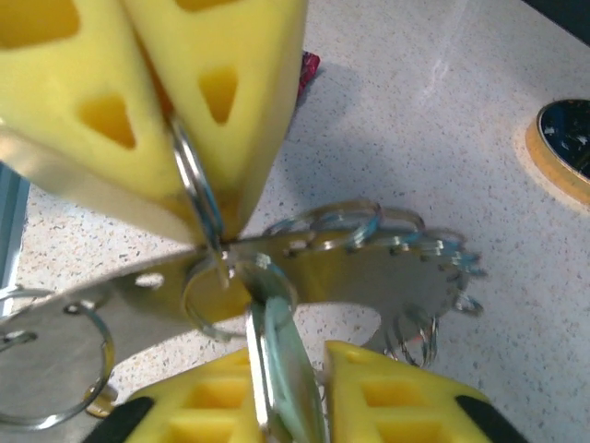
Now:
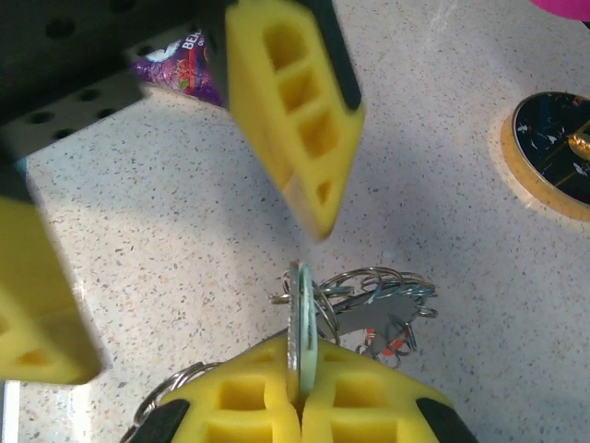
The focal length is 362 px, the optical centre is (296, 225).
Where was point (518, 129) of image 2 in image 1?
[545, 132]
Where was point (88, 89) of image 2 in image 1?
moved
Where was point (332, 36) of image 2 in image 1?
moved
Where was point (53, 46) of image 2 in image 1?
moved
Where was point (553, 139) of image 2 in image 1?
[584, 141]
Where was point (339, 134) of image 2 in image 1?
moved
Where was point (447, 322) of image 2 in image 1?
[500, 330]
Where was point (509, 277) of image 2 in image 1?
[563, 280]
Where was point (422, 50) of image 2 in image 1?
[433, 69]
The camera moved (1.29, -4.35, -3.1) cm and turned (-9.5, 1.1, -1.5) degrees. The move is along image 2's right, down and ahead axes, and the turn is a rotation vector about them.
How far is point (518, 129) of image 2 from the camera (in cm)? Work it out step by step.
Same point in image 1: (545, 132)
Lens distortion: small
With the camera's turn undone = (545, 132) rotated by (9.5, -1.1, 1.5) degrees = (552, 73)
Parallax in y = 73 - 129 = -56 px
Pixels from centre = 73 - 225 = -152 px
Depth = (focal length * move down - pixels from centre * move ahead) / parallax = (362 * (-4.35) - (-152) * (-3.1)) / (-56) = (-1574.7 - 471.2) / (-56) = -2045.9 / (-56) = 36.5 cm
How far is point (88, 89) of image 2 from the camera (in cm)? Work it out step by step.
Same point in image 1: it moved, so can't triangulate
Depth by eye ~ 10.8 cm
